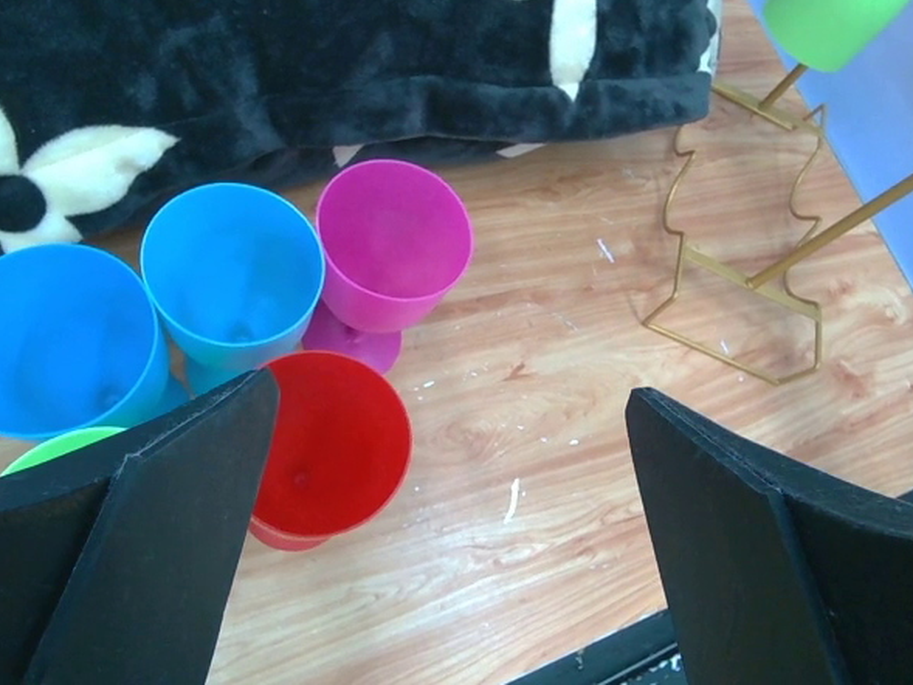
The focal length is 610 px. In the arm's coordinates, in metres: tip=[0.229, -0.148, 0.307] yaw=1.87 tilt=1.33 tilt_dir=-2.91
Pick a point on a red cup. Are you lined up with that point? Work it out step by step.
Red cup: pixel (341, 444)
Where the gripper would land if lowered vertically: (355, 496)
Error right in the picture: about -0.005 m
Error up in the picture: about 0.033 m
Picture right, in the arm's axes = (cos(yaw), sin(yaw)) = (cos(1.87), sin(1.87)) = (-0.295, 0.956)
Picture up, in the arm's axes = (-sin(yaw), cos(yaw)) = (-0.956, -0.295)
Move = error right * picture right + error up * picture up = -0.005 * (-0.295, 0.956) + 0.033 * (-0.956, -0.295) = (-0.030, -0.015) m
Target = tip + move = (0.229, -0.148) + (-0.030, -0.015) = (0.199, -0.163) m
Length of the move = sqrt((-0.030)^2 + (-0.015)^2) = 0.034 m
Lined up (within 0.02 m)? 0.034 >= 0.02, so no
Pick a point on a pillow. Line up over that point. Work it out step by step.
Pillow: pixel (121, 76)
Where the gripper would land if lowered vertically: (355, 496)
Error right in the picture: about -0.143 m
Error up in the picture: about 0.188 m
Picture right, in the arm's axes = (cos(yaw), sin(yaw)) = (cos(1.87), sin(1.87)) = (-0.295, 0.956)
Picture up, in the arm's axes = (-sin(yaw), cos(yaw)) = (-0.956, -0.295)
Move = error right * picture right + error up * picture up = -0.143 * (-0.295, 0.956) + 0.188 * (-0.956, -0.295) = (-0.138, -0.192) m
Target = tip + move = (0.229, -0.148) + (-0.138, -0.192) = (0.091, -0.340) m
Length of the move = sqrt((-0.138)^2 + (-0.192)^2) = 0.236 m
Already lined up (within 0.02 m)? 0.236 >= 0.02, so no
